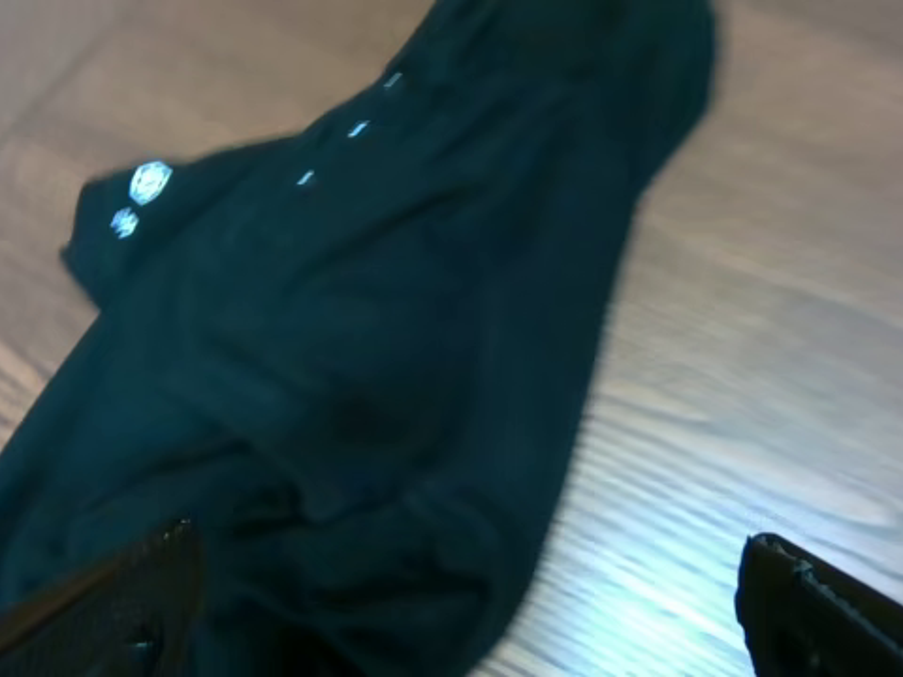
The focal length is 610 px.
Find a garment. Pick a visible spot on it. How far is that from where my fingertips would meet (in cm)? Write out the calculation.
Where the fingertips would meet: pixel (469, 556), depth ≈ 9.5 cm
Garment: pixel (313, 395), depth ≈ 26.3 cm
Ahead = object depth - fingertip depth = 26.3 - 9.5 = 16.8 cm
Right of the fingertips ≈ -6.9 cm
Down from the fingertips ≈ -1.0 cm
Straight-line distance = √(ahead² + right² + down²) = √(16.8² + (-6.9)² + (-1.0)²) = 18.2 cm
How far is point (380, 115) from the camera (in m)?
0.32
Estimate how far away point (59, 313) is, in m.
0.29
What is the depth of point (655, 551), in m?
0.26
